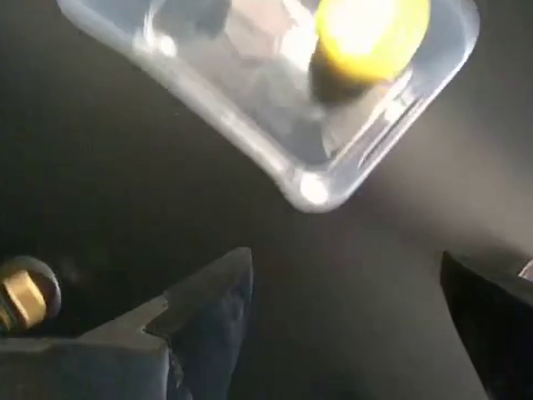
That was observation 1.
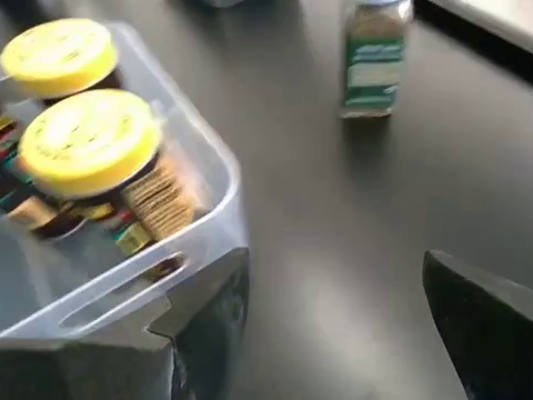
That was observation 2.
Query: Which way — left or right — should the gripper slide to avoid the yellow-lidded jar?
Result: Right
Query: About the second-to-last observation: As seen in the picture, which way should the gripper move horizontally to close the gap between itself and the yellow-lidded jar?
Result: Right
